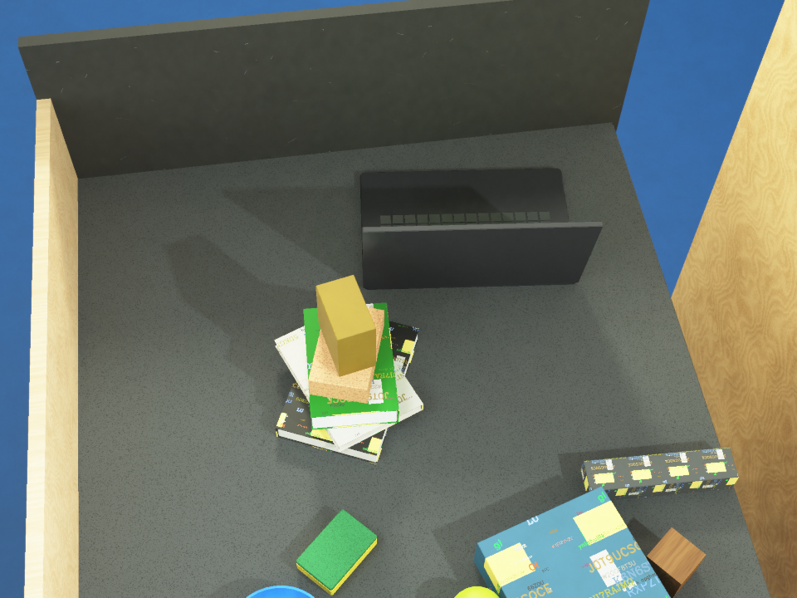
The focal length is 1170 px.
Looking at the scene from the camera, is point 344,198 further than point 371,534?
Yes

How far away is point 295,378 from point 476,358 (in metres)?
0.263

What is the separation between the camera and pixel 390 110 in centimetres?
183.0

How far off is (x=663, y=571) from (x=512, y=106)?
779 millimetres

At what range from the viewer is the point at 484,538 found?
153.2 cm

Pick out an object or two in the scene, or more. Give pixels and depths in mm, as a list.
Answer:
- cube [674, 561]: 1464 mm
- sponge [336, 551]: 1493 mm

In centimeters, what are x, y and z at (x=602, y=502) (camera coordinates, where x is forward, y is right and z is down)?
(149.6, 26.1, 26.0)

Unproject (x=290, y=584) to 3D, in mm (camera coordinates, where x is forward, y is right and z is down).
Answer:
(1494, -139, 366)

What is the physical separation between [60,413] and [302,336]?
1.137 feet

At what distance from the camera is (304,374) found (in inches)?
63.57

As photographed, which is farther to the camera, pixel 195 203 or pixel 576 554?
pixel 195 203

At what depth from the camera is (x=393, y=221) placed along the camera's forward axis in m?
1.800

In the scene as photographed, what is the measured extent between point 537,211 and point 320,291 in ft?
1.554

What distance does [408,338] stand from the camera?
166.9 cm

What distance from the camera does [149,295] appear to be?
173.4 centimetres

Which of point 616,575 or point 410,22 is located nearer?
point 616,575

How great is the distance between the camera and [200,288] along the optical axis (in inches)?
68.56

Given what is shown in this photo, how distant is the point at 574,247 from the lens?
1.627m
